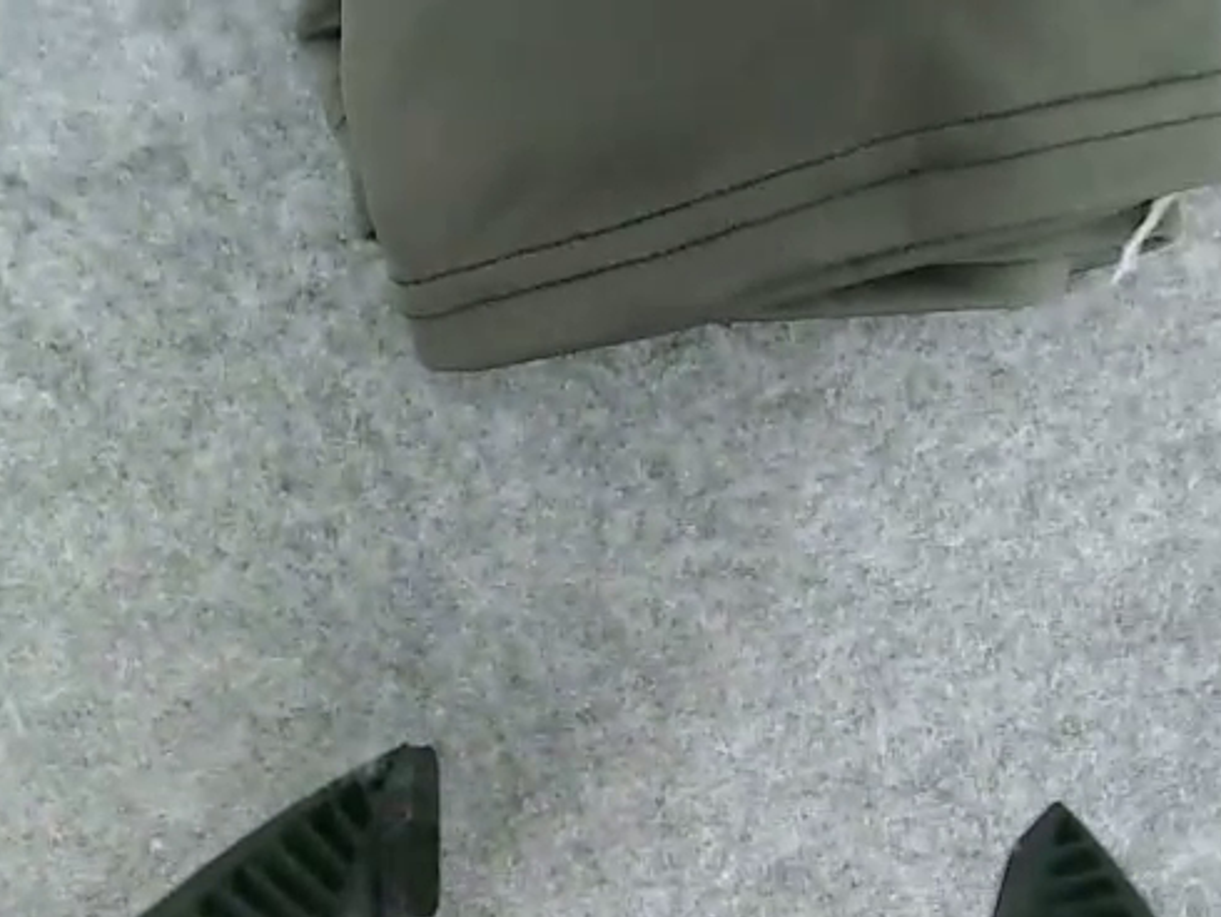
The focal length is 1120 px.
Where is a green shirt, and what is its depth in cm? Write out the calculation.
Location: (768, 140)
Edge pixels: (355, 185), (1207, 185)
Size in the image = 1207 − 355 = 852 px
Real size ≈ 14.0 cm
Depth = focal length × real size ÷ size in the image = 1120 × 14.0 ÷ 852 = 18.4 cm
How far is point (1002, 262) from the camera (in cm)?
20.4
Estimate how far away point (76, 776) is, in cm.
24.7
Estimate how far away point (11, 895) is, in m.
0.254
